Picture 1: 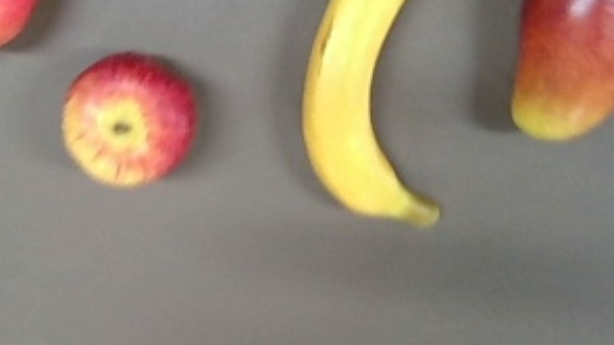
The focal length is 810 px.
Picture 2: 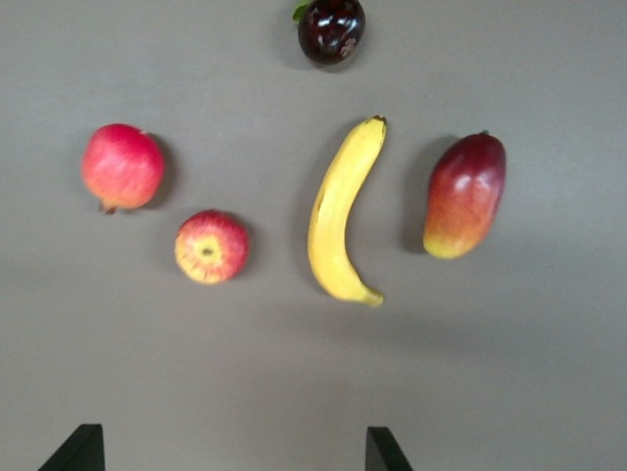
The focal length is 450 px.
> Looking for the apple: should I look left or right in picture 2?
left
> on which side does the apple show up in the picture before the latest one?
left
